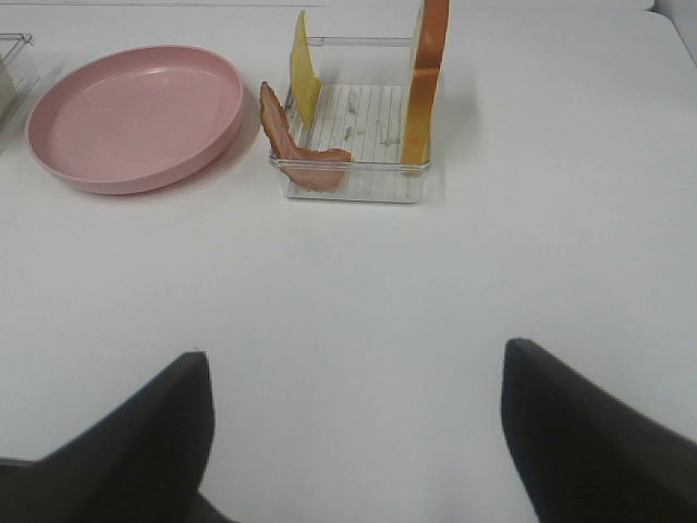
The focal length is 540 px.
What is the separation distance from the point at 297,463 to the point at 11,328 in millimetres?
242

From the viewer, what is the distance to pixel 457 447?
1.111 feet

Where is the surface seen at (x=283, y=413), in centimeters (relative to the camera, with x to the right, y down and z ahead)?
(-4.2, 11.3, 35.8)

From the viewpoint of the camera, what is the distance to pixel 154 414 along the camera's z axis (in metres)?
0.089

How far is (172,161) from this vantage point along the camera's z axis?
509 mm

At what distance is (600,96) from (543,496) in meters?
0.536

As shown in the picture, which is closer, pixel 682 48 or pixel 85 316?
pixel 85 316

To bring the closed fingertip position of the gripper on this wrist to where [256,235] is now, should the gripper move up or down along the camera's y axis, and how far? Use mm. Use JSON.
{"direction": "up", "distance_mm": 36}

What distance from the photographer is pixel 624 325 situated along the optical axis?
387 mm

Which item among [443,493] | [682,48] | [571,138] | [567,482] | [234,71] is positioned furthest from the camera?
[682,48]

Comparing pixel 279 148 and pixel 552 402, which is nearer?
pixel 552 402

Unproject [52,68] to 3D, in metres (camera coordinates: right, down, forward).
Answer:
(-0.336, -0.197, 0.626)

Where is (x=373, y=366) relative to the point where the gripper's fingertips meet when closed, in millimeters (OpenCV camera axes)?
(17, 55, 255)

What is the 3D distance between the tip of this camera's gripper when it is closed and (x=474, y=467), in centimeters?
24.7

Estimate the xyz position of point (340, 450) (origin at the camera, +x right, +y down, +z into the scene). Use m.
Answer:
(-0.005, 0.131, 0.341)

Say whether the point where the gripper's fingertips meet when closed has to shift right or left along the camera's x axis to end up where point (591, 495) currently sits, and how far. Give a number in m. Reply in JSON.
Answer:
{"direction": "right", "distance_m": 0.036}

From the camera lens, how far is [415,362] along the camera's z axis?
0.376 meters

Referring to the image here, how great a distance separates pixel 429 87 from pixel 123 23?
0.454 meters

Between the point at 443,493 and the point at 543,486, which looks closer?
the point at 543,486

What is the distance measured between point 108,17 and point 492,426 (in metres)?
0.655

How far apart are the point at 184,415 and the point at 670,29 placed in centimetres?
70.8

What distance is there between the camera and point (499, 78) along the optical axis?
57.9 centimetres

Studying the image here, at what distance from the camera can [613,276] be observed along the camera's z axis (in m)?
0.414

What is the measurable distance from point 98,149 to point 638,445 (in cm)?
53.9

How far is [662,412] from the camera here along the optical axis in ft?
1.138

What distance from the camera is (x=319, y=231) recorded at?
45.6 cm

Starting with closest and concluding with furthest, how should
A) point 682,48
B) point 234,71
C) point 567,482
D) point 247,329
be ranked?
1. point 567,482
2. point 247,329
3. point 234,71
4. point 682,48
